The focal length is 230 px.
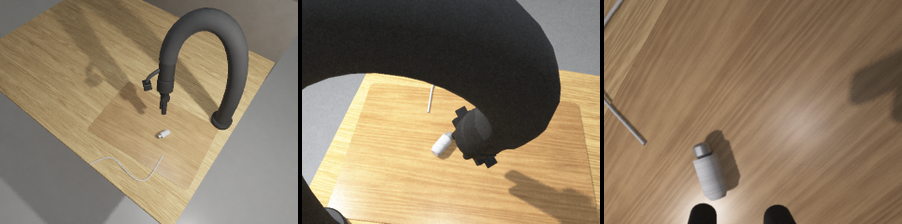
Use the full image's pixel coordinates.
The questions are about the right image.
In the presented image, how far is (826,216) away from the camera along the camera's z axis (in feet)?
0.644

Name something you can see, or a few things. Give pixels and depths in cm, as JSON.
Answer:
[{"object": "plug", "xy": [709, 172], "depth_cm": 20.2}]

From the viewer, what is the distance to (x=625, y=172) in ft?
0.850

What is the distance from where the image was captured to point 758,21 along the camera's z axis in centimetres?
21.5

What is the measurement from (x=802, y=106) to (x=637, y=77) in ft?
0.598

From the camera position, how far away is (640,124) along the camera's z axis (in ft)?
0.829

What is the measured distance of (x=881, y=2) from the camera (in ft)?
0.625

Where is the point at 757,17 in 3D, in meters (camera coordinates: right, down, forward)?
(0.003, -0.081, 0.216)

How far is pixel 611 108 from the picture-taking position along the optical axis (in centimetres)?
26.0

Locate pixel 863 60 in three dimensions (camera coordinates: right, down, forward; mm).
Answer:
(81, -37, 192)

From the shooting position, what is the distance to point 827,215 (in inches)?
7.72

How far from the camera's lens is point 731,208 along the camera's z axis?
0.722ft
